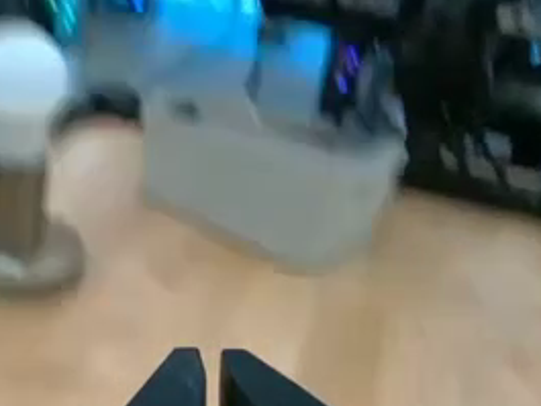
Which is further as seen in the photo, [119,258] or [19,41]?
[119,258]

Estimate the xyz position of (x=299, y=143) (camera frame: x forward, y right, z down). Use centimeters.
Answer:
(60.0, 2.2, -5.1)

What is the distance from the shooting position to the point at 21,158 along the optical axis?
1.262 ft

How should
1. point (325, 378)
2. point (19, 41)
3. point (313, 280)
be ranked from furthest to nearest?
point (313, 280)
point (325, 378)
point (19, 41)

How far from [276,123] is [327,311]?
0.752 ft

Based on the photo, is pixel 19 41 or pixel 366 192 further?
pixel 366 192

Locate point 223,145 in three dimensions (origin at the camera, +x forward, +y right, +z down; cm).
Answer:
(51.1, -3.7, -4.3)

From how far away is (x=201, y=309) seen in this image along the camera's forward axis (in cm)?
43.2

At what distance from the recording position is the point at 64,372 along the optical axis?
339 mm

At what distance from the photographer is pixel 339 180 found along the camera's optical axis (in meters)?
0.476

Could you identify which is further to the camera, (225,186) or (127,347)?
(225,186)

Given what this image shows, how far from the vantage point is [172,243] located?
509 millimetres

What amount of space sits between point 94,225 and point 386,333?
0.232 metres

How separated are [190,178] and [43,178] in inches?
6.19

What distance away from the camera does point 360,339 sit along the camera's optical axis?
44.2 cm

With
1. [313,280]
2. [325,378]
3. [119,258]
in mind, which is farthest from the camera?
[313,280]

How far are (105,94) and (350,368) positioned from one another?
50.7cm

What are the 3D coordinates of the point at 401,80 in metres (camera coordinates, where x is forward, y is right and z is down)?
(0.700, 0.125, -0.120)

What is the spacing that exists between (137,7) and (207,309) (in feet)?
14.986

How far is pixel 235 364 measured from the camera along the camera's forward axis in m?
0.099

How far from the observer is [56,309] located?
39.2 centimetres

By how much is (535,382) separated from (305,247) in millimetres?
170

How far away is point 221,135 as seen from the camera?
1.675ft
